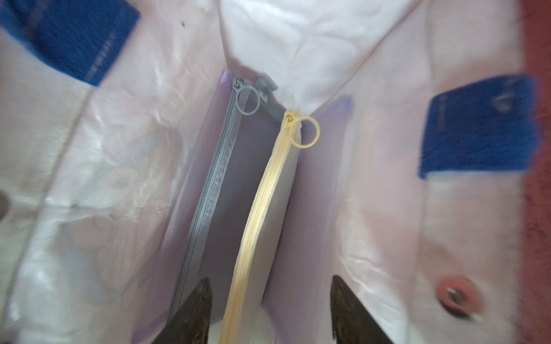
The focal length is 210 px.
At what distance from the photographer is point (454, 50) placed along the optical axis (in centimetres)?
10.4

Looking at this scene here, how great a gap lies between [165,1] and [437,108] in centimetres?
14.7

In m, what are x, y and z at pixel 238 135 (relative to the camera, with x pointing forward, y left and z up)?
(0.202, 0.036, 0.033)

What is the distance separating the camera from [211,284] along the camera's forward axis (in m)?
0.202

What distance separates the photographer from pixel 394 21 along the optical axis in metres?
0.136

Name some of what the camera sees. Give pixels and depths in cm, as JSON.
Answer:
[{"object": "grey pouch", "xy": [217, 181], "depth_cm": 19.1}]

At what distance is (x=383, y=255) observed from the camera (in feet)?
0.386

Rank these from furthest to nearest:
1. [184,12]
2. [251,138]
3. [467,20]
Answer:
[251,138]
[184,12]
[467,20]

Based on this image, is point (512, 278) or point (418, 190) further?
point (418, 190)

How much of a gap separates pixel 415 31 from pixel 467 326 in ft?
0.436

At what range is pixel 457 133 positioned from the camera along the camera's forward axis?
98mm

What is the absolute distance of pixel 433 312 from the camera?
0.094 m

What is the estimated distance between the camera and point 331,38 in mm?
153

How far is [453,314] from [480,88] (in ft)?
0.289

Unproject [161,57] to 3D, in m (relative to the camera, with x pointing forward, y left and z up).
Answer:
(0.119, 0.066, 0.061)

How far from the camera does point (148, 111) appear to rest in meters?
0.124

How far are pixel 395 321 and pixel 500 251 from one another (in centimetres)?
5.2

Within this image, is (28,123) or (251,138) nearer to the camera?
(28,123)
